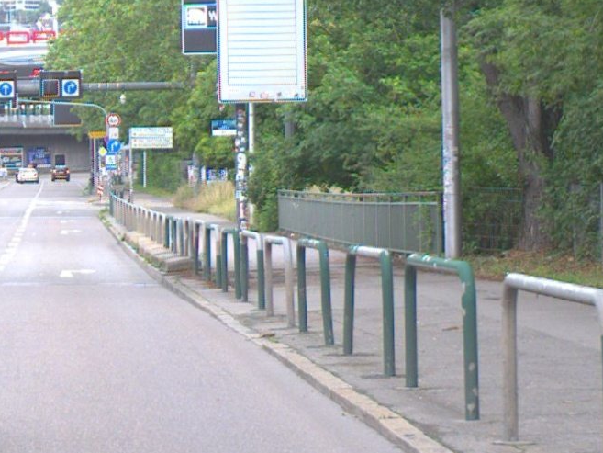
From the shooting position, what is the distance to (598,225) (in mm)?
47052

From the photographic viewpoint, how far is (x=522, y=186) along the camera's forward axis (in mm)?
52934

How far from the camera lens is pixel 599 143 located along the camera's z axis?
47811 millimetres

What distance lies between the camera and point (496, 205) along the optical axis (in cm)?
5215

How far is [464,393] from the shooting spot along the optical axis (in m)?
20.4

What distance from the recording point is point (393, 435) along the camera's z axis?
1774 cm

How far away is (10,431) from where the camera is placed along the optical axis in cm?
1774
